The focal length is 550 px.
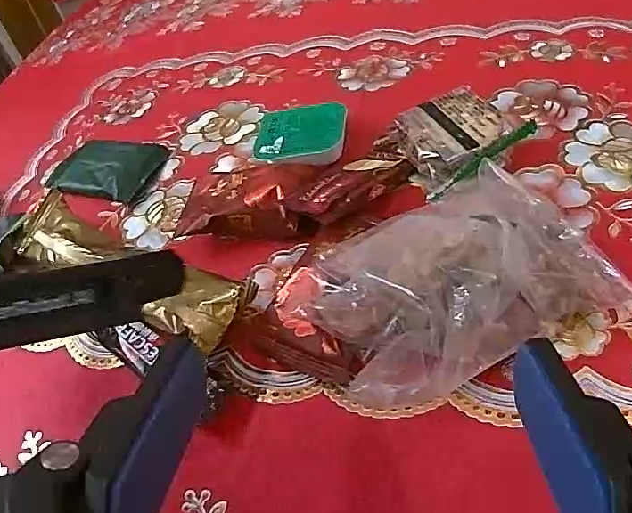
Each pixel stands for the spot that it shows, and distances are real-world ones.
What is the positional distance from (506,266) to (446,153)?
0.270ft

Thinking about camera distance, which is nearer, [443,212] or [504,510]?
[504,510]

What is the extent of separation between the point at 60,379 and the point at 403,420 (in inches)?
7.01

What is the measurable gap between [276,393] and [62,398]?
118 millimetres

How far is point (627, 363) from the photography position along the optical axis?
18.2 cm

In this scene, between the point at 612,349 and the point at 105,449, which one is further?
the point at 612,349

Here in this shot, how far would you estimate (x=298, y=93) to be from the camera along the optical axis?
0.358m

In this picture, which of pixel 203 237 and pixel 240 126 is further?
pixel 240 126

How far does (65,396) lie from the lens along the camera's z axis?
255 mm

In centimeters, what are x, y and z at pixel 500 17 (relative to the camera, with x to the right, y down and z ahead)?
(13.1, -17.0, 35.0)

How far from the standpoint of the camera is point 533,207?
198 mm

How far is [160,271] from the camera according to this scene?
20.8cm

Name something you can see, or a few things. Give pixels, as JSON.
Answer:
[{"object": "clear bag", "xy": [454, 292]}]

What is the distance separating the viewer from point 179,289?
0.221 metres

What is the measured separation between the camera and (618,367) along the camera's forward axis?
0.183 metres

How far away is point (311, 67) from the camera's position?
0.376 m

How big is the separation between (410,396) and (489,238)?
6.8cm

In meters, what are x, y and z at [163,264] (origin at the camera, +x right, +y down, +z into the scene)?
(-0.060, 0.004, 0.211)
